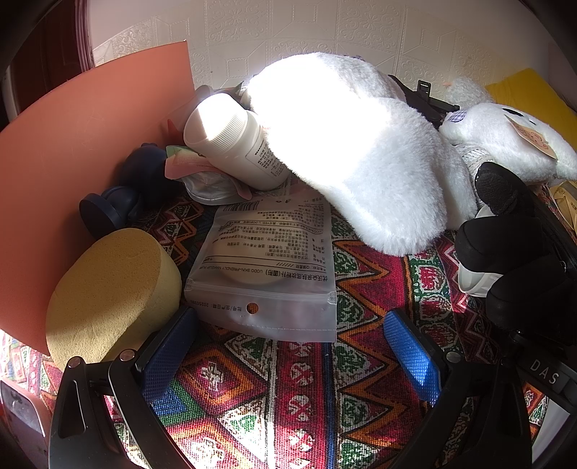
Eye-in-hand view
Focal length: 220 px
how far away is pixel [314, 231] from the camera in this shot
Measure in mm. Digits only.
Answer: 131
camera to the frosted zip pouch distance pls
Measure in mm. Digits only. Write "unknown" for anything that's not in the picture.
Answer: 108
distance camera pixel [248, 390]
Measure in mm. Digits only.
Answer: 82
Locate the patterned cloth and estimate the distance from the camera (mm). Write "unknown" for anything that's not in the picture.
Answer: [306, 403], 78mm
